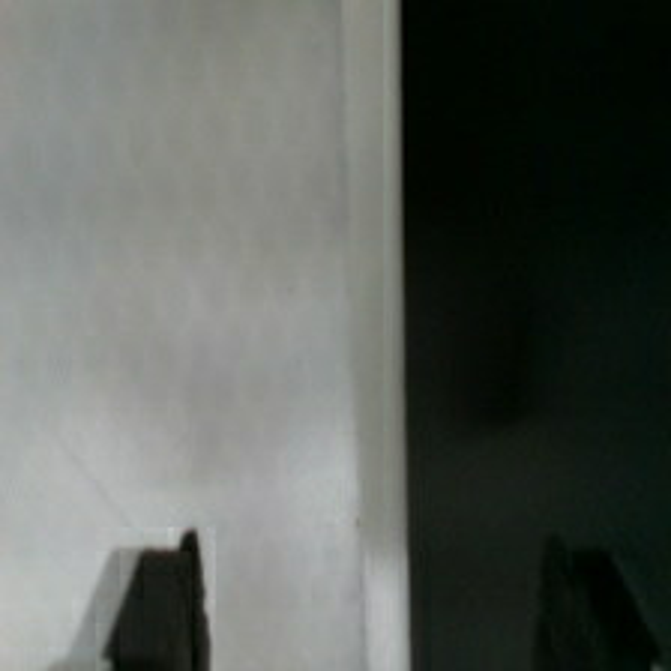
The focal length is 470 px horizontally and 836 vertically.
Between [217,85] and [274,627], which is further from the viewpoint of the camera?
[274,627]

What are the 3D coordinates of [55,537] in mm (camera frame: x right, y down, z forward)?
(-65, 27, 108)

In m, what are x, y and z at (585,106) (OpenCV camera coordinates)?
(0.047, -0.024, 0.092)

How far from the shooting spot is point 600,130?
9.3 cm

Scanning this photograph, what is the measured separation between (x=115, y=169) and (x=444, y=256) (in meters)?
0.063

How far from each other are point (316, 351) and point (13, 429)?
66 mm

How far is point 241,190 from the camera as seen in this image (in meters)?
0.093

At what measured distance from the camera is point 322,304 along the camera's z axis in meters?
0.097

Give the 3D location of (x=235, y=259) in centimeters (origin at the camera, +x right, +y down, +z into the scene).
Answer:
(-2.1, -0.8, 9.6)

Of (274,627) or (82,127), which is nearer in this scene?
(82,127)

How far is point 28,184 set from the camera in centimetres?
9.2

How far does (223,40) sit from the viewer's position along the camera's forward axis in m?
0.088

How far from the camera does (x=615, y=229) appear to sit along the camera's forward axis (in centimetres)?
9.7

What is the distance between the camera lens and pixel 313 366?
3.96 inches

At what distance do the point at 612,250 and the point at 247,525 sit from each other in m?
0.085

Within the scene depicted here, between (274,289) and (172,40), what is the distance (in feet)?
0.105

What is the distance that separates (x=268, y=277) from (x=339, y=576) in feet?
0.142

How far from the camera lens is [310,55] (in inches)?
3.46

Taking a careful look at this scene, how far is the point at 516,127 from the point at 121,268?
8.0 centimetres

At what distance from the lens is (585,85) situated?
0.091m
